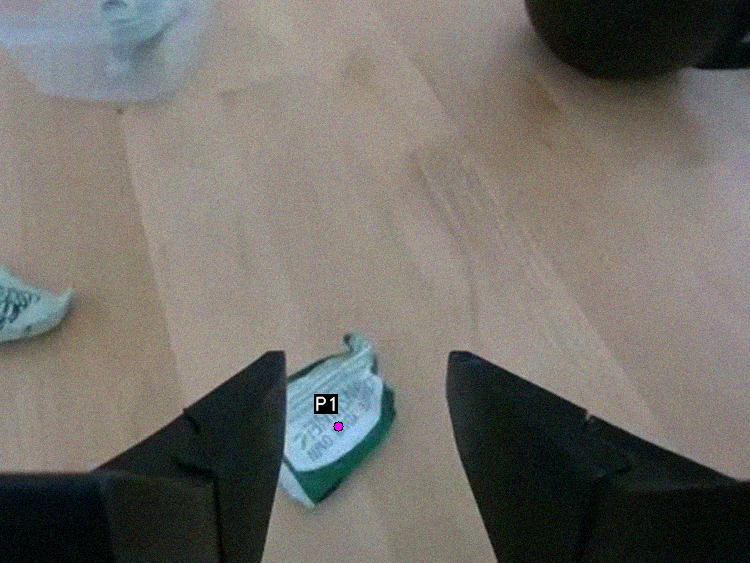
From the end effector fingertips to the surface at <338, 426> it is two inches.
